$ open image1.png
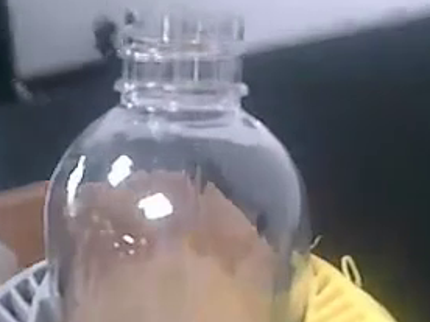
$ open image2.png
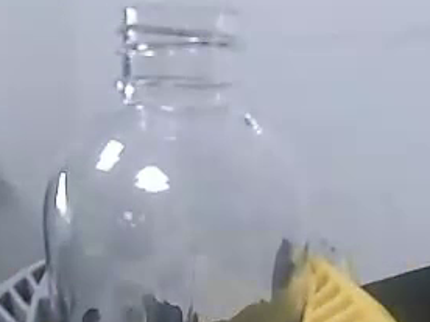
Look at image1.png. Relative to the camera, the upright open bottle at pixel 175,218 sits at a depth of 10 centimetres.
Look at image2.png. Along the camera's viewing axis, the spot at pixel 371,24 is 83 centimetres out.
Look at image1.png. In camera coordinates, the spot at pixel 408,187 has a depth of 46 centimetres.
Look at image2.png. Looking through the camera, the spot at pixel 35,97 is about 151 centimetres away.
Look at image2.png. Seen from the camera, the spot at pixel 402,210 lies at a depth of 83 centimetres.
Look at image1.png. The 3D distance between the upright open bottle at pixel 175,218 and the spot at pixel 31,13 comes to 169 centimetres.
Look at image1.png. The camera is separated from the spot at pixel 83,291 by 11 centimetres.
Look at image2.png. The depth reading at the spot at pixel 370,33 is 83 centimetres.
